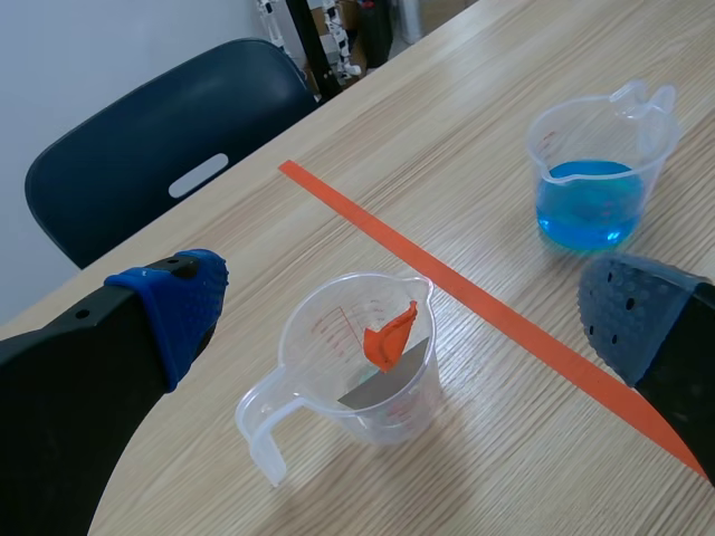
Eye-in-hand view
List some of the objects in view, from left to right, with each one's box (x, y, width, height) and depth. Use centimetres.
1. dark blue chair: [26, 39, 291, 229], 62.6 cm
2. clear plastic measuring cup: [236, 272, 204, 214], 30.6 cm
3. orange tape strip: [279, 161, 426, 315], 27.3 cm
4. clear plastic measuring cup: [527, 80, 152, 170], 36.0 cm

